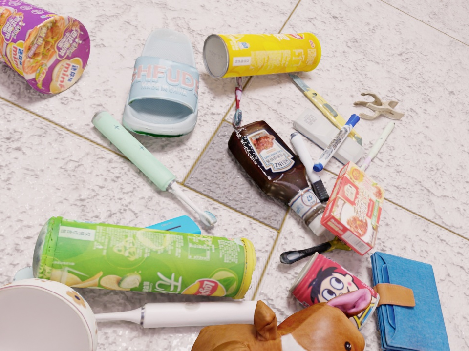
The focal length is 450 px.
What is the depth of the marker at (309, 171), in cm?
70.0
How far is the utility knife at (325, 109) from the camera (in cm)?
80.5
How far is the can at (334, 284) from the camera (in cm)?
55.0
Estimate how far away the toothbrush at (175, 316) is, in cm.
48.9
